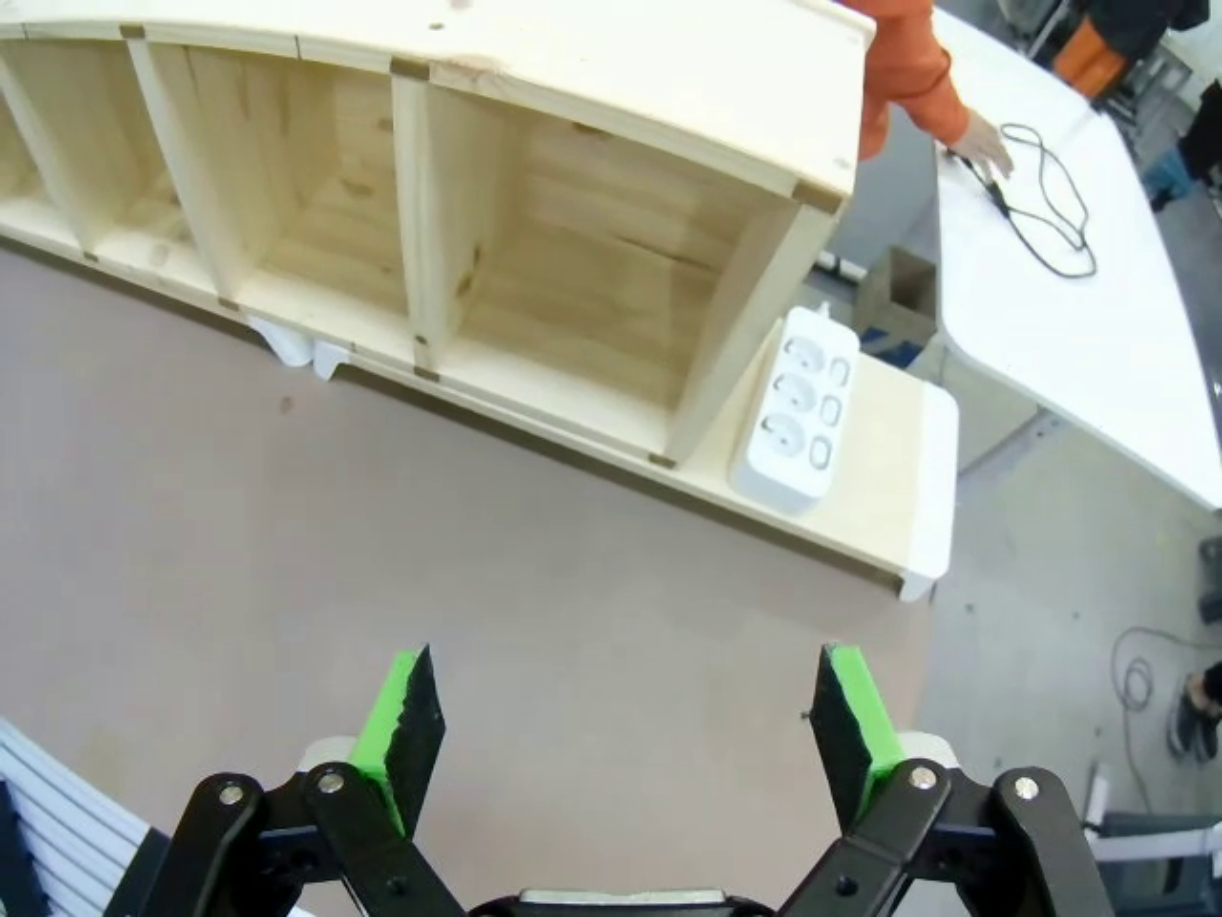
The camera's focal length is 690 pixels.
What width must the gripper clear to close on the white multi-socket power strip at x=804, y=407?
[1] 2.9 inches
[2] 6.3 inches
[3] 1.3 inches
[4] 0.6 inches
1
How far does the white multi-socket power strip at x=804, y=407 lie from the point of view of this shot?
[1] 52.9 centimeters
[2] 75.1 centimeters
1
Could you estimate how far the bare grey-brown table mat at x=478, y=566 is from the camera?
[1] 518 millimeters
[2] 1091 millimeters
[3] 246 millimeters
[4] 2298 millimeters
1
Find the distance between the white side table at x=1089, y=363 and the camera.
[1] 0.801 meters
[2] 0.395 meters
1
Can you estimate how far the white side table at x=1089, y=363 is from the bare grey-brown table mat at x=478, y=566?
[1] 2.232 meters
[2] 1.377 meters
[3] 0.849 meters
3
